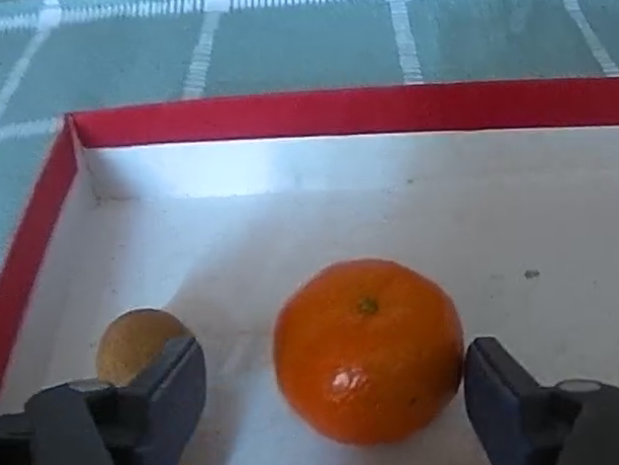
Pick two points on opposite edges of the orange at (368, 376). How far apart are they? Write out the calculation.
Physical size ≈ 4.3 cm
Endpoints: (368, 258), (368, 446)
Apparent size = 446 - 258 = 188 px
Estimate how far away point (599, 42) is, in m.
0.339
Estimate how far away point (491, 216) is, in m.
0.236
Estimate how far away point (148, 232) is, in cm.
23.6
